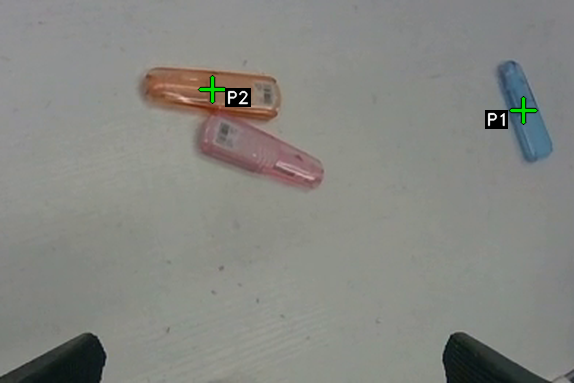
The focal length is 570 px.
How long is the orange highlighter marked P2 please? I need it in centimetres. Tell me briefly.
About 8.6 centimeters, I think.

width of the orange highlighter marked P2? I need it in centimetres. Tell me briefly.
2.5 centimeters wide.

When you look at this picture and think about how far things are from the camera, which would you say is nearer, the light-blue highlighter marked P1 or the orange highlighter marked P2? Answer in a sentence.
The orange highlighter is nearer.

